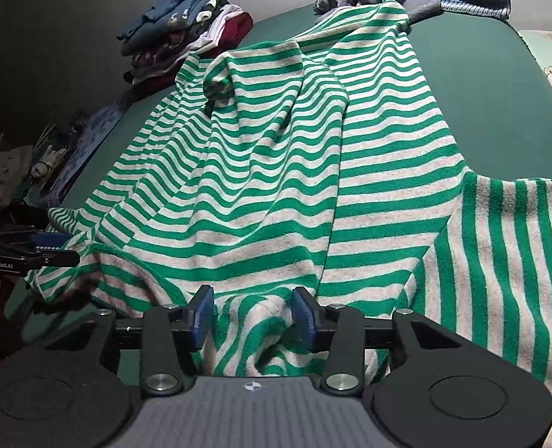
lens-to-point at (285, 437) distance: 4.3 centimeters
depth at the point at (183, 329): 8.9 centimeters
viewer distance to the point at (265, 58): 33.3 centimeters
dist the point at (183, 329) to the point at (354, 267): 12.0 centimeters
